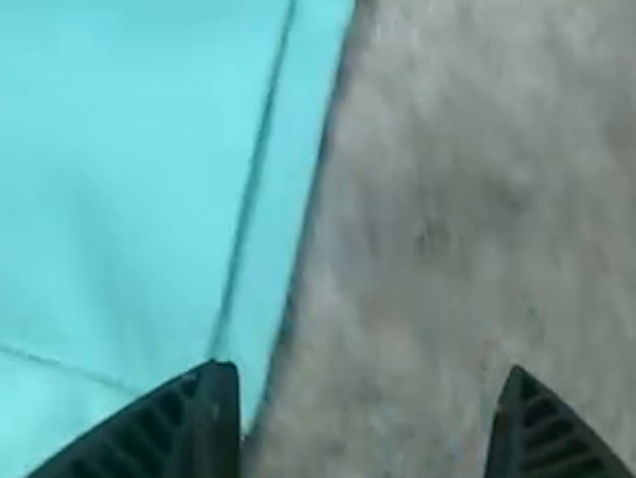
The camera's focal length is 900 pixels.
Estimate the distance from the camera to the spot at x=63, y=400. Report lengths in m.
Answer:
0.167 meters.
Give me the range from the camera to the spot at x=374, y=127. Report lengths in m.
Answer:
Close to 0.164 meters.
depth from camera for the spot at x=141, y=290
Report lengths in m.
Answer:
0.164 meters or so.
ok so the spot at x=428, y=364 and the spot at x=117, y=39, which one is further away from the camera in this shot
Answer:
That's the spot at x=428, y=364.
